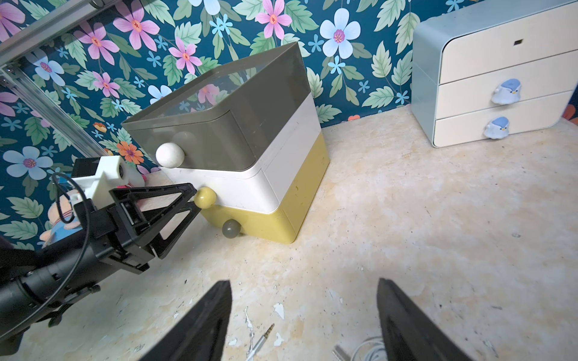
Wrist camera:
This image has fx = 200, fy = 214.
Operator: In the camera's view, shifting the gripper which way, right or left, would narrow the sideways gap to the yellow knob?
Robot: Left.
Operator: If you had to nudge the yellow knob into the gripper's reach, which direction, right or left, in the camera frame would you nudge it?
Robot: Right.
